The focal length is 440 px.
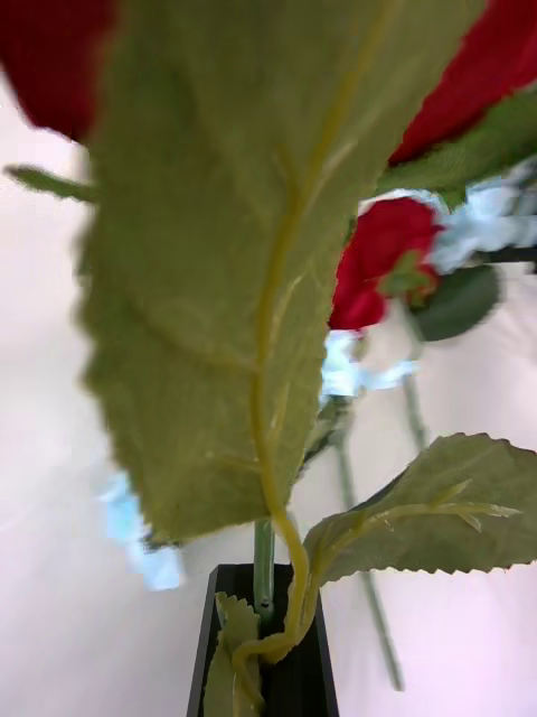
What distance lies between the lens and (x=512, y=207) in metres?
0.378

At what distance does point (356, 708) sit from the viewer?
0.294 meters

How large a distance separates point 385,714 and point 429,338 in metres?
0.303

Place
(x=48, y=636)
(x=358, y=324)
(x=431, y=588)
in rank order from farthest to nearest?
1. (x=431, y=588)
2. (x=358, y=324)
3. (x=48, y=636)

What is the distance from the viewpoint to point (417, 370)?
414 mm

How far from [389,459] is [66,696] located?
265 mm

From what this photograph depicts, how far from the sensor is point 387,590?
0.332 metres

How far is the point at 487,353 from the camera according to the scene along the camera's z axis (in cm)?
48.8

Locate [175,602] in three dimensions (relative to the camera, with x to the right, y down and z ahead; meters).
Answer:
(-0.052, 0.138, 0.247)

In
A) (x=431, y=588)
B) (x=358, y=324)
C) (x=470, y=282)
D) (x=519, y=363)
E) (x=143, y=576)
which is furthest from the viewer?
(x=519, y=363)

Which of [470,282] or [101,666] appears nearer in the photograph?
[101,666]

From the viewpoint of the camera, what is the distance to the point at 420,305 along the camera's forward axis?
1.305ft

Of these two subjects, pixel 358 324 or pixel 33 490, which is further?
pixel 358 324

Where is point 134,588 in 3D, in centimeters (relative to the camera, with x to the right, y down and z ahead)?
(-7.2, 12.5, 23.7)

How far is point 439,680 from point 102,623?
273 millimetres

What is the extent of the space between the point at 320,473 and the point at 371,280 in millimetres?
145

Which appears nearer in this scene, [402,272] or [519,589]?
[402,272]

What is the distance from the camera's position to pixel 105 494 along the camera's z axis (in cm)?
24.1

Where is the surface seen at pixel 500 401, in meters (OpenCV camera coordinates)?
(0.258, 0.047, 0.480)

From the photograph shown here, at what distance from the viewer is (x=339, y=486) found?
0.330 meters

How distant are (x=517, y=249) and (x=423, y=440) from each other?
190 millimetres

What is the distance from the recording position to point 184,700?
0.237m

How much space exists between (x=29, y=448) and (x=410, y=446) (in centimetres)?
29.5
